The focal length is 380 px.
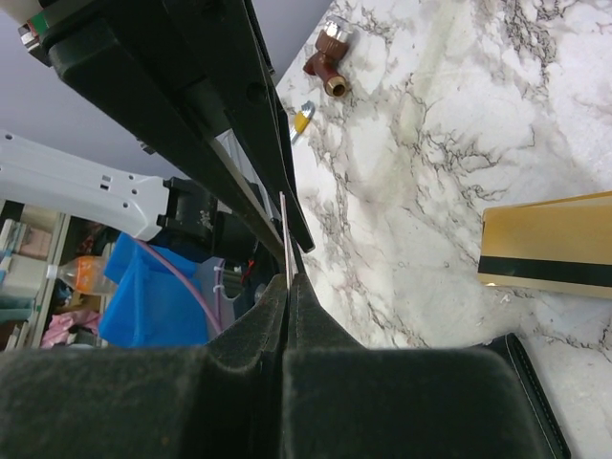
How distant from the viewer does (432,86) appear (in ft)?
1.149

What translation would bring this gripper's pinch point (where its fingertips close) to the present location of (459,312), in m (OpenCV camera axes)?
(0.118, 0.040, 0.127)

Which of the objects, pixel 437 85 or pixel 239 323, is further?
pixel 437 85

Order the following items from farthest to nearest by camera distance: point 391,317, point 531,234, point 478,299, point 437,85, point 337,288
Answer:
point 337,288 > point 437,85 > point 391,317 > point 478,299 > point 531,234

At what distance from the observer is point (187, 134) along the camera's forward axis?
0.138 metres

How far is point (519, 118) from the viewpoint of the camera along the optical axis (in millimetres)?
275

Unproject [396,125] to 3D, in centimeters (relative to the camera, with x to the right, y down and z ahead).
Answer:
(8.8, -10.6, 37.5)

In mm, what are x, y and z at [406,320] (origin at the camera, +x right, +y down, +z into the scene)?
(81, 74, 310)

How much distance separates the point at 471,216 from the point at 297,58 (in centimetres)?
41.4

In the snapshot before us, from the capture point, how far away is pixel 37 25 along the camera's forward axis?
0.108 m

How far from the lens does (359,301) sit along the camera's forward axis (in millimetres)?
357

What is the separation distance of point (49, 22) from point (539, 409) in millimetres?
281

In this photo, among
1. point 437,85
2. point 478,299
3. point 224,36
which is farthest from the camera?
point 437,85

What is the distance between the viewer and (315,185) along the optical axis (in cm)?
46.1

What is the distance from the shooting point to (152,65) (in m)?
0.124

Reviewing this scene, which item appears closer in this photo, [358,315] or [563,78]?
[563,78]

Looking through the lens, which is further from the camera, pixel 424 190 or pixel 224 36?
pixel 424 190

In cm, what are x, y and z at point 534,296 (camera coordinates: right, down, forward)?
(14.5, 4.2, 23.9)

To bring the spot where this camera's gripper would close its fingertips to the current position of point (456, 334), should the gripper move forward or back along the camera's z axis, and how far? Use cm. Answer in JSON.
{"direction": "forward", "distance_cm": 12.4}

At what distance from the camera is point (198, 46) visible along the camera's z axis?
118mm

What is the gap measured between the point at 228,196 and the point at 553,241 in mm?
203

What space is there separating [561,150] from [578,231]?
5.9 cm

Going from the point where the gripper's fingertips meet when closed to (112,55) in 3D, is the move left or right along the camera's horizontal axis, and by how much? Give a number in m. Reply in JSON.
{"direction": "left", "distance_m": 0.051}

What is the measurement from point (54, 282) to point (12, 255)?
253 mm

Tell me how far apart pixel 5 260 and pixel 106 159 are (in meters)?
1.769

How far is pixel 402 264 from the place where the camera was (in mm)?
328

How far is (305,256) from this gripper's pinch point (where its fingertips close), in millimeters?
292
